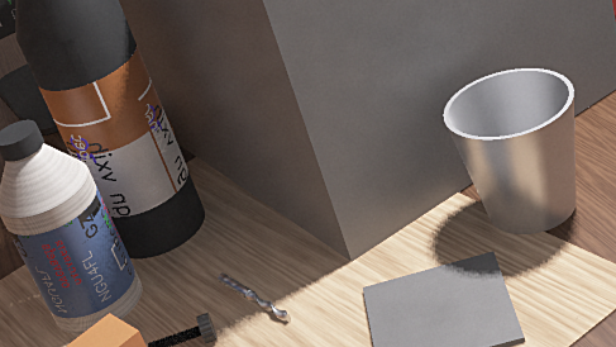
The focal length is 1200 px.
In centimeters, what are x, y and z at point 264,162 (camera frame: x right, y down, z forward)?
(-3.1, -0.8, 86.3)

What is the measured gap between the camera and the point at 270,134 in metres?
0.824

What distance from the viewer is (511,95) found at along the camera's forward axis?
80.5 cm

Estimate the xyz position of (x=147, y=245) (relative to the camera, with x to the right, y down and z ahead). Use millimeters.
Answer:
(-120, 53, 889)

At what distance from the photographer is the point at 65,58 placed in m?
0.805

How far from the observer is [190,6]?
0.825m

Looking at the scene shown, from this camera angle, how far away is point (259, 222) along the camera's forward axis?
89.2 cm

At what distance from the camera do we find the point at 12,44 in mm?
1343

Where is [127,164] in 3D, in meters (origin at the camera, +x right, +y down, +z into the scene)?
(-0.129, -0.007, 0.852)

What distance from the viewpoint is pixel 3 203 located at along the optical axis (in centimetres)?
79.5

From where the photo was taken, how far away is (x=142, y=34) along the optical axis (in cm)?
95.3

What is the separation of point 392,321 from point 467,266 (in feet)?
0.209

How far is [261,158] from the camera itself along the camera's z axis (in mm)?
866
